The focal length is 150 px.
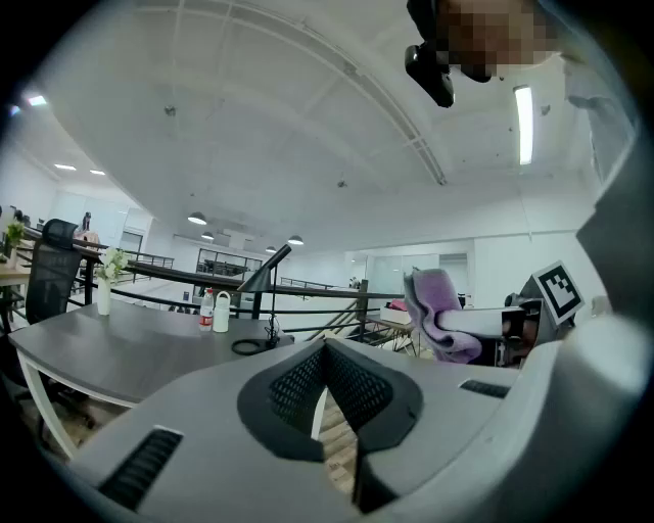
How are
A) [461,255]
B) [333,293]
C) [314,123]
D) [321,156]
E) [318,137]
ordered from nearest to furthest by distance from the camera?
[333,293] → [314,123] → [318,137] → [321,156] → [461,255]

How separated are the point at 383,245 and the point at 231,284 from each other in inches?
139.87

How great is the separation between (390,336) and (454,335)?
3003 mm

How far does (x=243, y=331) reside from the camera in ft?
2.58

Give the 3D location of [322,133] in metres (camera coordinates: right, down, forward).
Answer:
(-0.066, -2.217, 2.232)

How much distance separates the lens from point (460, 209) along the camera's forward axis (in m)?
2.54

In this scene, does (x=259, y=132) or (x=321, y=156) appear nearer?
(x=259, y=132)

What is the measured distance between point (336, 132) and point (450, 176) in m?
2.39

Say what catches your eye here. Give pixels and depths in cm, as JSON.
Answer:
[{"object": "cloth", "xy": [436, 289], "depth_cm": 15.3}]

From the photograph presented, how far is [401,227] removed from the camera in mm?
3522

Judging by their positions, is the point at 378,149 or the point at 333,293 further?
the point at 378,149

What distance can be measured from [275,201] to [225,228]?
8.979 ft

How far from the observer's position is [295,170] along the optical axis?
3.17m

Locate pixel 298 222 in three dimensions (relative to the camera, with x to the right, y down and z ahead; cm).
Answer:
(-98.9, -138.6, 543.7)

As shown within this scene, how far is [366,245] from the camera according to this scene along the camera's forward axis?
13.592 feet

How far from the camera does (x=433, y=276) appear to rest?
0.518 ft

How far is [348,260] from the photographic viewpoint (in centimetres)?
524.5

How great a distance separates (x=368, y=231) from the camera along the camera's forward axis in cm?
410.7
